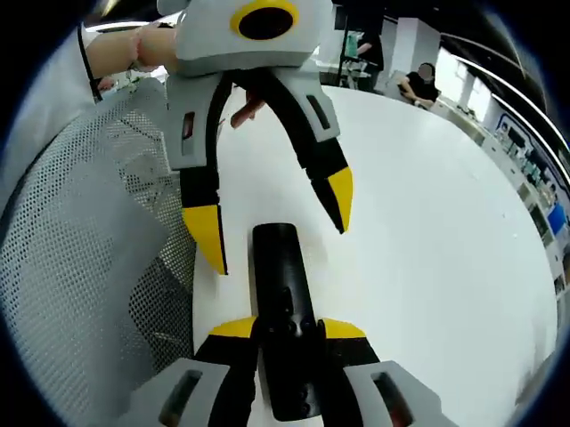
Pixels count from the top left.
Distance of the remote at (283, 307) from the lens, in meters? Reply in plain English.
The remote at (283, 307) has a depth from the camera of 0.117 meters.
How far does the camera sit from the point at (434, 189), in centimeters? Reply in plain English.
The point at (434, 189) sits 22.5 centimeters from the camera.
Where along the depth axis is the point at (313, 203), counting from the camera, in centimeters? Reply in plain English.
The camera sees the point at (313, 203) at a depth of 19.4 centimeters.
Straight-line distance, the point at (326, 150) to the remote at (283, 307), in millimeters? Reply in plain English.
The straight-line distance between the point at (326, 150) and the remote at (283, 307) is 105 millimeters.
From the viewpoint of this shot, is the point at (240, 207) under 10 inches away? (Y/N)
Y
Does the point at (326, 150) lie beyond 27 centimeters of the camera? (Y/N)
N
